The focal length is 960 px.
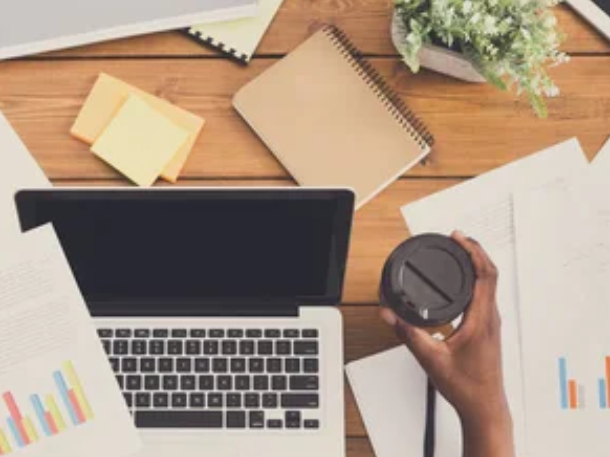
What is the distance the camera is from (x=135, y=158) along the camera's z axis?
1119 millimetres

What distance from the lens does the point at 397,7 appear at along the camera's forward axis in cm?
111

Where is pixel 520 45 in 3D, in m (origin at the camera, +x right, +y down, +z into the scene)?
(0.23, -0.19, 1.06)

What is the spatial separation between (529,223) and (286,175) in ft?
0.95

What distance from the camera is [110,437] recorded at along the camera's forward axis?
1.04 meters

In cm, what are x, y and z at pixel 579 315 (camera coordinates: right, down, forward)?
(31, 10, 115)

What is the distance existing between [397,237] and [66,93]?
0.43 metres

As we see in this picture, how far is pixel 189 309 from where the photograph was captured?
107 centimetres

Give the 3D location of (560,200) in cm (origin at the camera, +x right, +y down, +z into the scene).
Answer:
(30, -3, 117)

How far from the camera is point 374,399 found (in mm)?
1103

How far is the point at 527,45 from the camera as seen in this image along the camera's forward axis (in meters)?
1.06

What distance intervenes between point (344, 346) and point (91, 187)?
0.34m

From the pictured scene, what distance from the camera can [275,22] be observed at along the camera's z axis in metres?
1.18

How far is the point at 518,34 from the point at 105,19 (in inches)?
18.6

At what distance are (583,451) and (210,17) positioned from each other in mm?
659

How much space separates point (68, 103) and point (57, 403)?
1.18 ft

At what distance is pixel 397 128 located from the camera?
1.16m

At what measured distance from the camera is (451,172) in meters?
1.16
